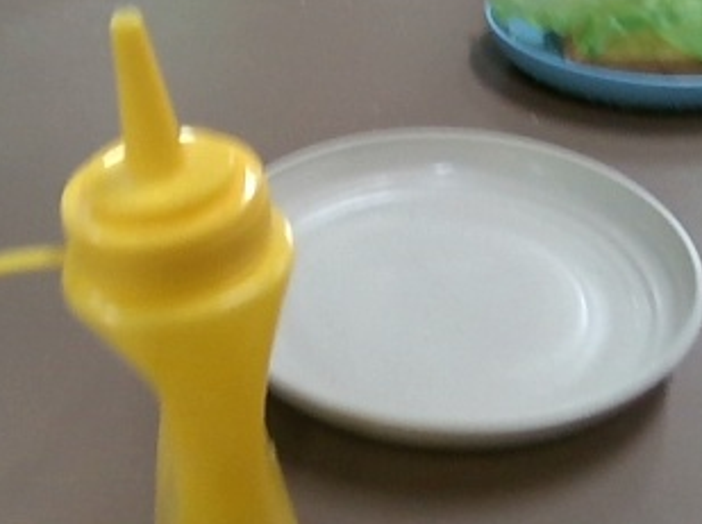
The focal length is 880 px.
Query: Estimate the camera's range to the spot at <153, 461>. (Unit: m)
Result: 0.30m
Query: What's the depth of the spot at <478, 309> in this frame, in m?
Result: 0.36m
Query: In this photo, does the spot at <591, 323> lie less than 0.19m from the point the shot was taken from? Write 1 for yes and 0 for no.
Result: 0
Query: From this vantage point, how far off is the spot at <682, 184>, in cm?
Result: 45cm
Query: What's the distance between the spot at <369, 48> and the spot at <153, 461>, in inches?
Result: 14in
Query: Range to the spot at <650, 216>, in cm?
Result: 38cm
